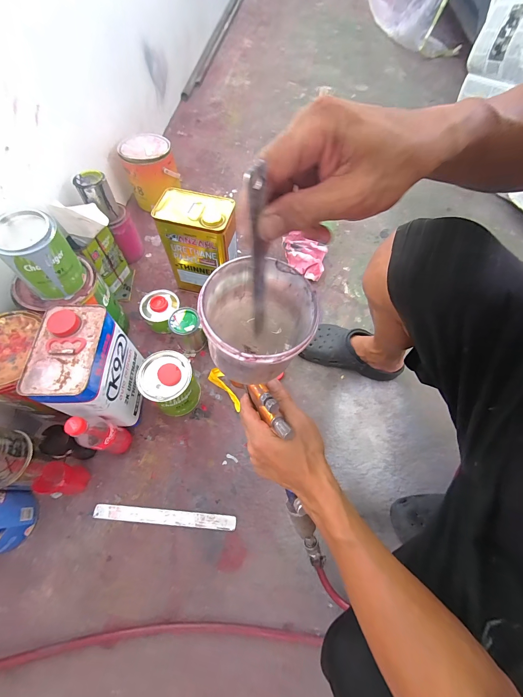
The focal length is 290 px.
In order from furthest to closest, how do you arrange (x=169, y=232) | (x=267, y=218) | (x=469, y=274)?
(x=169, y=232) → (x=469, y=274) → (x=267, y=218)

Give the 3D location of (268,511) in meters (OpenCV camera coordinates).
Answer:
(0.015, 0.340, 0.594)

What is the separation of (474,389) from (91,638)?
742 millimetres

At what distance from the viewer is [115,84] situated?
3.718ft

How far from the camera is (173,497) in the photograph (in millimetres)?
604

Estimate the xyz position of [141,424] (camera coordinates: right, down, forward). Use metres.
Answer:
(-0.281, 0.178, 0.670)

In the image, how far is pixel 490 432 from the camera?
0.357 meters

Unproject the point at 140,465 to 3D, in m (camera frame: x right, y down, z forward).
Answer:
(-0.268, 0.259, 0.632)

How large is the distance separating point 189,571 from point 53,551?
27.5cm

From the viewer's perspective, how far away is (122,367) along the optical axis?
0.576m

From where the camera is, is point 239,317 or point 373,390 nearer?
point 239,317

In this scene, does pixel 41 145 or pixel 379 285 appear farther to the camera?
pixel 41 145

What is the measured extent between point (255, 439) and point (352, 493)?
1.278ft

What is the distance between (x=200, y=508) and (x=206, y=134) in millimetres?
1460

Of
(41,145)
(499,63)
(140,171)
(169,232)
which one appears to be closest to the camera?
(169,232)

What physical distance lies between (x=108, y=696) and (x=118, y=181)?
1.279 metres

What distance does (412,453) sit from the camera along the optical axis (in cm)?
65.7

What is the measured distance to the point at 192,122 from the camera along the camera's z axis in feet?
4.296

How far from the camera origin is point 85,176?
72.8 centimetres

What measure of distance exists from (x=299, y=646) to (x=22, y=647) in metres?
0.477

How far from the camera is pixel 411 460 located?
0.651m

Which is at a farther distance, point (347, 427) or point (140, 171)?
point (140, 171)

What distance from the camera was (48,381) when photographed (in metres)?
0.454
